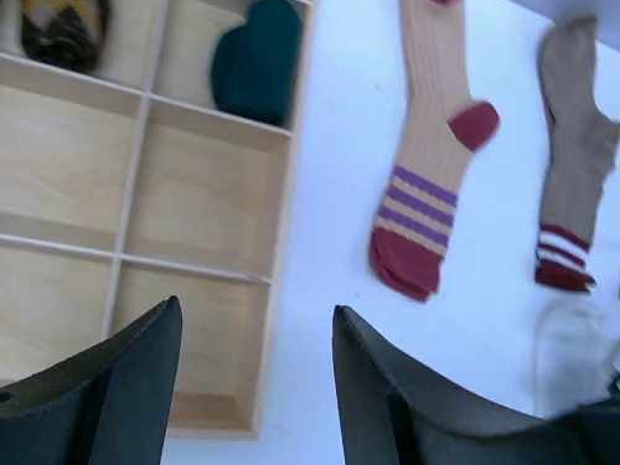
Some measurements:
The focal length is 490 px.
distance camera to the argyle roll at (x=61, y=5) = 28.7 cm
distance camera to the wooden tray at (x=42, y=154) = 33.1 cm
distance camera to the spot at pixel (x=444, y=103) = 48.3 cm
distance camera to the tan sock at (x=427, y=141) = 47.0 cm
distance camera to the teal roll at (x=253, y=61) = 35.9 cm
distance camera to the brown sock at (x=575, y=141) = 56.1 cm
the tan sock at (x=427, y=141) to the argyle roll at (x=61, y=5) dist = 32.2 cm
